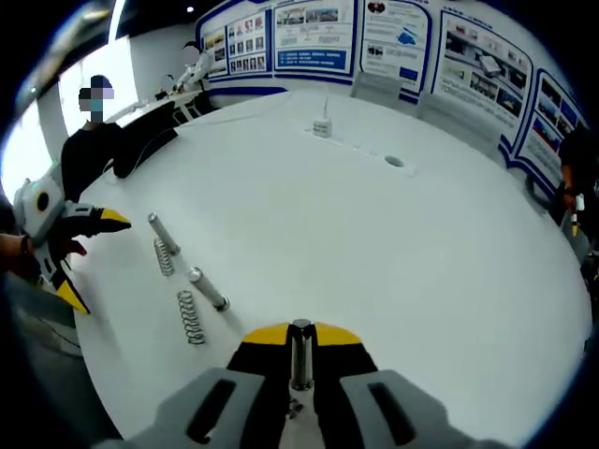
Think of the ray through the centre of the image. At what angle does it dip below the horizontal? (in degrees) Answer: 47 deg
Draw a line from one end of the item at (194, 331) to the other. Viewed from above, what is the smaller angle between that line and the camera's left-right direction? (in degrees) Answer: 61 deg
